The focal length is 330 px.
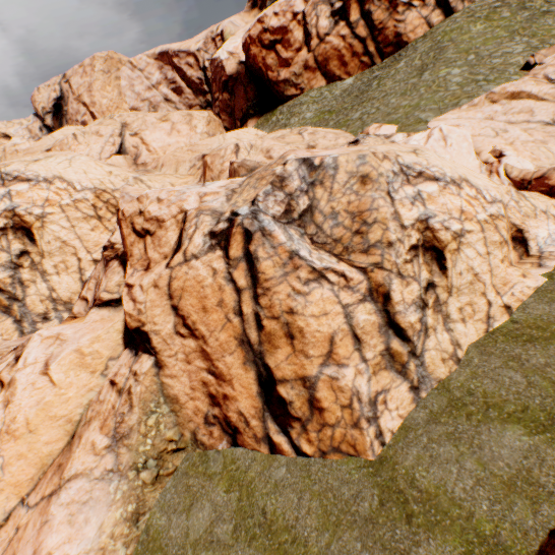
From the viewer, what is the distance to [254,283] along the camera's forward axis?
10479mm

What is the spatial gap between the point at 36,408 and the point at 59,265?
13669 mm

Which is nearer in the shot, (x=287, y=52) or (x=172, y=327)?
(x=172, y=327)

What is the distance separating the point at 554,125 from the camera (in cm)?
1894

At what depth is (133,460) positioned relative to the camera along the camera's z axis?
36.4 ft

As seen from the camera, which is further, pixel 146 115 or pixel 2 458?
pixel 146 115

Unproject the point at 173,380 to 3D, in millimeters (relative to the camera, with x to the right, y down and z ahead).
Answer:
(-3861, 3813, 12009)

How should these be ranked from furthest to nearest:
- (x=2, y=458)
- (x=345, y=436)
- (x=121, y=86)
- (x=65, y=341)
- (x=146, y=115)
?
(x=121, y=86)
(x=146, y=115)
(x=65, y=341)
(x=2, y=458)
(x=345, y=436)

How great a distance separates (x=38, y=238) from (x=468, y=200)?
26.2 m

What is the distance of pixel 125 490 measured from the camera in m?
10.8

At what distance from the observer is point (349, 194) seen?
10.6 meters

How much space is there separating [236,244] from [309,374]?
4.72 metres

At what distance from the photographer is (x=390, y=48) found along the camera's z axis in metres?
40.5

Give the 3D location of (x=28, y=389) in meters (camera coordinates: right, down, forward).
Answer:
(-10.06, 4.54, 13.08)

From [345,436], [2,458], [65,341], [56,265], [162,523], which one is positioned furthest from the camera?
[56,265]

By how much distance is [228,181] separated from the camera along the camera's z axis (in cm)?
1395

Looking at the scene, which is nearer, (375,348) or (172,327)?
(375,348)

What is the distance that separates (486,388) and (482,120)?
18.1 metres

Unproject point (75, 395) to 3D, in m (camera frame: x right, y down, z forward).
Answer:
(-8.33, 4.88, 13.35)

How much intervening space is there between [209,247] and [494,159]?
49.2 ft

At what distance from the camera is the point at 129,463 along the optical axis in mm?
11005

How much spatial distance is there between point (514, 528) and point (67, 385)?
15161 mm

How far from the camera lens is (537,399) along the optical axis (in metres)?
8.41
